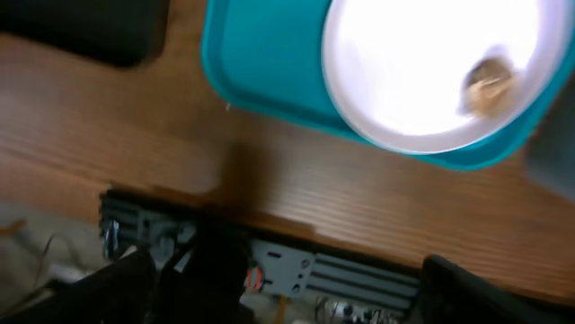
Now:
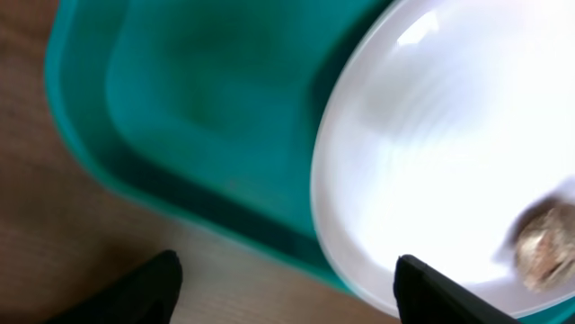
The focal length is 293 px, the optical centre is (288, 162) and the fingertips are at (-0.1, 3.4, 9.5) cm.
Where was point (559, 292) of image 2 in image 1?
[502, 117]
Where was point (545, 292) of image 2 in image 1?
[494, 120]
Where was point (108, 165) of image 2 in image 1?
[228, 88]
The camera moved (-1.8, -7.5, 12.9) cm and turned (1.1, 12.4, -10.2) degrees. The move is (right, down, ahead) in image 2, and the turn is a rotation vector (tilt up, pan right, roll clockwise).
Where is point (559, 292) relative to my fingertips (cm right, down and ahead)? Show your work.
In image 1: (502, 117)
Lens distortion: small
With the camera's turn undone = (502, 117) rotated by (-1.1, -12.4, 10.2) degrees = (420, 156)
Shift in x = 420 - 559 = -139 px
Pixels from centre = 420 - 288 = 132 px
Depth = (focal length * move right - pixels from centre * move ahead) / shift = (293 * (-1.8) - 132 * 12.9) / (-139) = (-527.4 - 1702.8) / (-139) = -2230.2 / (-139) = 16.0 cm
Right of the camera: about 15.0 cm
Down from the camera: about 7.2 cm
Offset = (right, down, depth) - fingertips = (15.0, 7.2, 16.0) - (-0.1, 3.4, 9.5) = (15.1, 3.8, 6.5) cm
Between the fingers? no
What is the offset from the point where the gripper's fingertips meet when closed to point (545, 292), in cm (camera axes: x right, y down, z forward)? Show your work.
In image 1: (494, 120)
Lens distortion: small
With the camera's turn undone = (494, 120) rotated by (-1.1, -12.4, 10.2) degrees = (414, 158)
Shift in y = 158 - 292 = -134 px
Pixels from centre = 158 - 162 = -4 px
Depth = (focal length * move down - pixels from centre * move ahead) / shift = (293 * (-7.5) - (-4) * 12.9) / (-134) = (-2197.5 - (-51.6)) / (-134) = -2145.9 / (-134) = 16.0 cm
Right of the camera: about 14.2 cm
Down from the camera: about 7.2 cm
Offset = (right, down, depth) - fingertips = (14.2, 7.2, 16.0) - (-0.1, 3.4, 9.5) = (14.3, 3.8, 6.5) cm
Between the fingers? no
